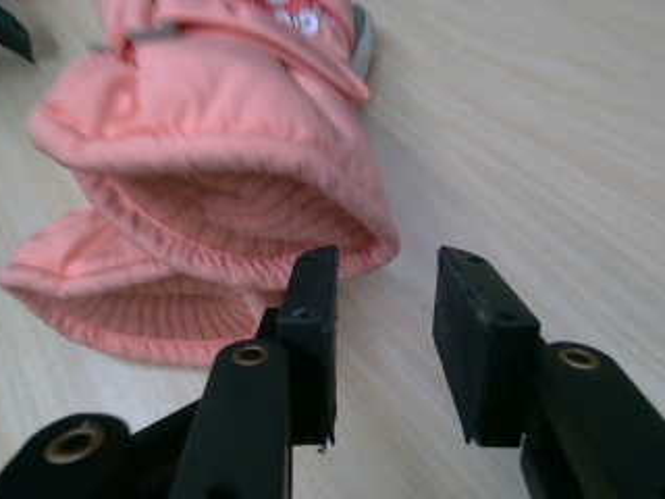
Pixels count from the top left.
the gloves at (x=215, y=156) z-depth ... 108 millimeters.
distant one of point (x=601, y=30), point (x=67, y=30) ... Point (x=67, y=30).
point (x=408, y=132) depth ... 213 millimeters.
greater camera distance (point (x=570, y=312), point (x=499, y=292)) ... Point (x=570, y=312).
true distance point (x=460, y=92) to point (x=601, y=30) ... 82 millimeters.
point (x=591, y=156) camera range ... 193 millimeters.
